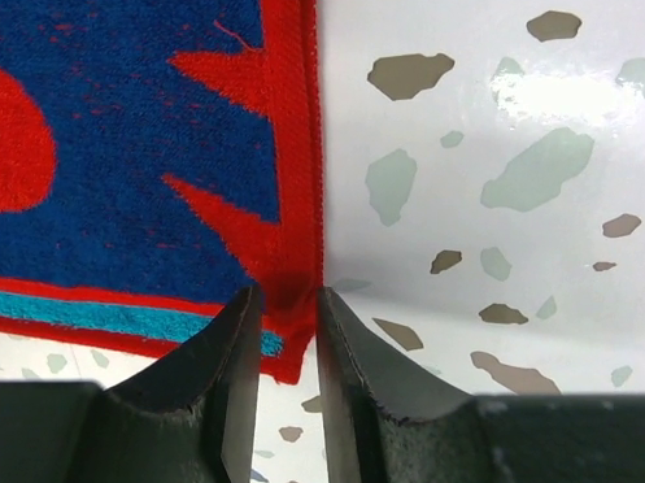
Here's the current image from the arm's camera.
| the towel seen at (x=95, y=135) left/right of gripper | Left |
